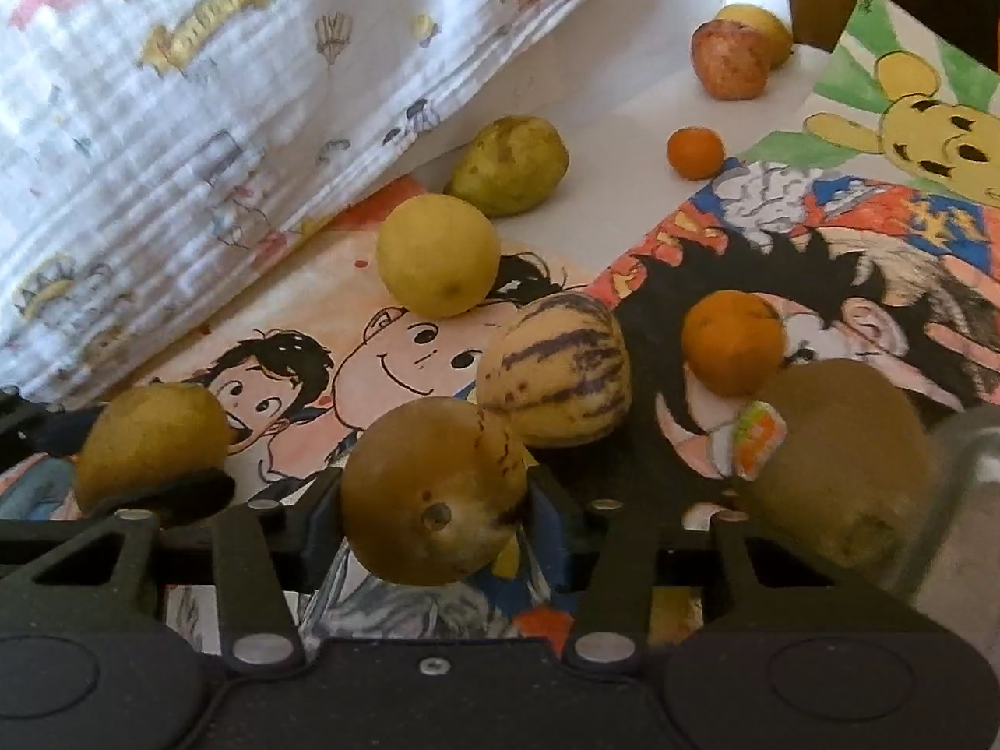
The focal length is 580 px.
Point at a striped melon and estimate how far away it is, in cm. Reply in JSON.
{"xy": [552, 371], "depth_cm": 16.7}
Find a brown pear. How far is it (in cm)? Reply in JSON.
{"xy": [431, 492], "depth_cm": 11.7}
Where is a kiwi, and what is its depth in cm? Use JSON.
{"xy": [832, 466], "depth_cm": 11.0}
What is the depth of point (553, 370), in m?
0.167
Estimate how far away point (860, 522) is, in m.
0.102
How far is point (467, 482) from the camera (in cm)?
11.7
